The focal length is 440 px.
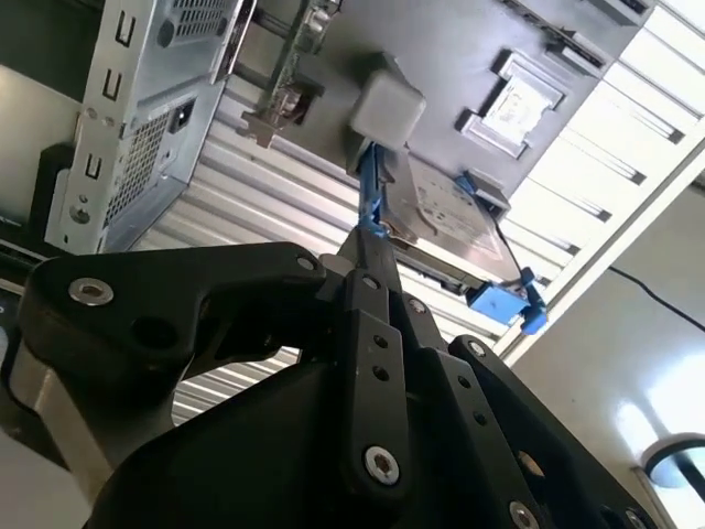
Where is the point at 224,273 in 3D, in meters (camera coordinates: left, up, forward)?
(0.026, -0.002, 0.088)

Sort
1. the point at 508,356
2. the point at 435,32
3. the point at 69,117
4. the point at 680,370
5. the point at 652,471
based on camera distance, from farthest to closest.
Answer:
the point at 652,471
the point at 680,370
the point at 508,356
the point at 435,32
the point at 69,117

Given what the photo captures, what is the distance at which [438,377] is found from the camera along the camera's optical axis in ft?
0.29

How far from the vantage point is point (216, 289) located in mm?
84

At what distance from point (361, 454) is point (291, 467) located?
1.1cm

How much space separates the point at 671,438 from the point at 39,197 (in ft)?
7.35

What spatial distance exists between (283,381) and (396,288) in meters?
0.05

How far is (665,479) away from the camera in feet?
6.18

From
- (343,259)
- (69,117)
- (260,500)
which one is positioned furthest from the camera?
(69,117)

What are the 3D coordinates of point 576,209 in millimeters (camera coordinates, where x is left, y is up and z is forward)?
(-199, 48, 383)

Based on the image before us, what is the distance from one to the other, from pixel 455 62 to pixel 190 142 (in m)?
0.21

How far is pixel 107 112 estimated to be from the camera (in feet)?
0.57

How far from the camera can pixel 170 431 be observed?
0.06 metres

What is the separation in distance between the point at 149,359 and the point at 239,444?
19 mm

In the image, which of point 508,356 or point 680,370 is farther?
point 680,370

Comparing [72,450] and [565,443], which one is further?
[565,443]

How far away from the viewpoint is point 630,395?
63.76 inches

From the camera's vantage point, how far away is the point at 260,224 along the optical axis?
1.284ft

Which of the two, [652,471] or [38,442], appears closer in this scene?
[38,442]

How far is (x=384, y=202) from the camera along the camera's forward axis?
24.7 centimetres

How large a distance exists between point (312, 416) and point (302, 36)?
228 millimetres

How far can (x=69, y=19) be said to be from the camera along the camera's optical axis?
0.856 ft

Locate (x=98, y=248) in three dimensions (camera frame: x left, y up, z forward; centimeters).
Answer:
(12.7, 0.8, 21.7)
